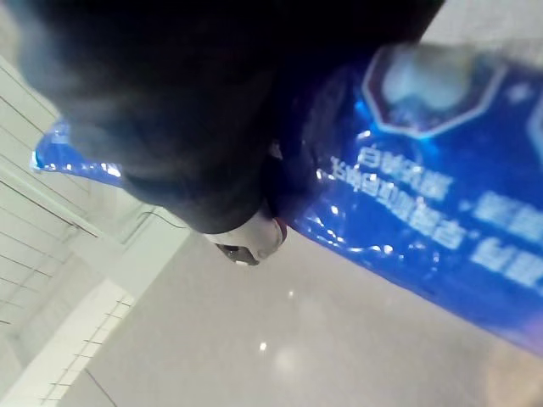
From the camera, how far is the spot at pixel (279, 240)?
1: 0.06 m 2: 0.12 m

2

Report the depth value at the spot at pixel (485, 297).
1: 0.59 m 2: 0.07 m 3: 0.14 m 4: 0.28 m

2

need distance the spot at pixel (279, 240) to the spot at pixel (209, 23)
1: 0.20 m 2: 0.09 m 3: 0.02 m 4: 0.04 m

2

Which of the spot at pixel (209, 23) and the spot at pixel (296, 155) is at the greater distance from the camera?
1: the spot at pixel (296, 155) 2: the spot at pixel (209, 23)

1

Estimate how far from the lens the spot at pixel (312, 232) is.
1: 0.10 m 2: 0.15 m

1

